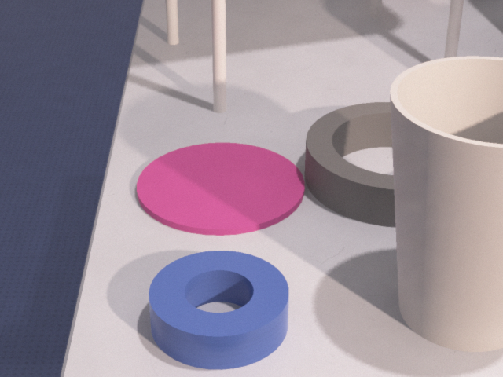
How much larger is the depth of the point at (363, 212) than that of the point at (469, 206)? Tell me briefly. 137 mm farther.
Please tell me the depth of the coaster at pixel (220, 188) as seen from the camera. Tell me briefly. The coaster at pixel (220, 188) sits about 545 mm away.
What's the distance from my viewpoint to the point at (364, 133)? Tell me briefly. Its depth is about 588 mm.
